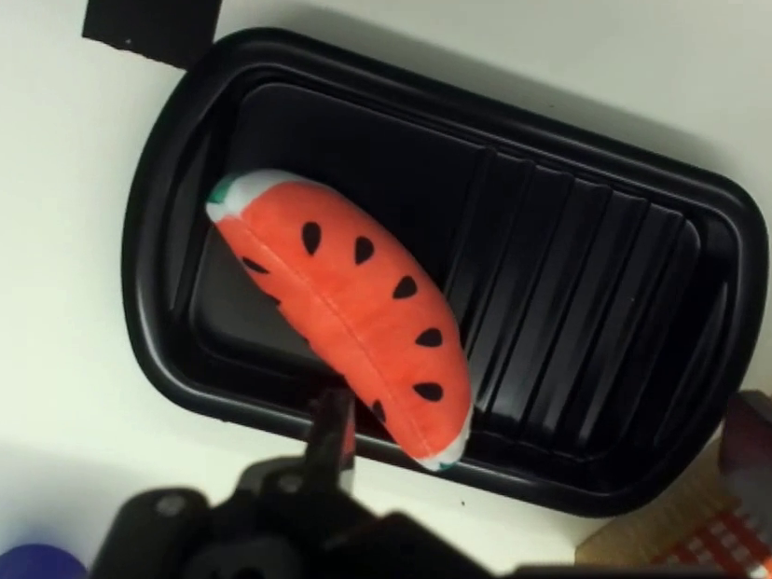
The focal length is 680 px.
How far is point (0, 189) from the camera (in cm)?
28.7
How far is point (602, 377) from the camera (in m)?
0.313
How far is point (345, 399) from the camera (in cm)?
14.6
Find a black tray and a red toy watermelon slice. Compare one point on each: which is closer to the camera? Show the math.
Black tray: pixel (363, 128), depth ≈ 28.1 cm
Red toy watermelon slice: pixel (363, 305), depth ≈ 25.5 cm
Depths: 25.5 < 28.1
Closer: red toy watermelon slice
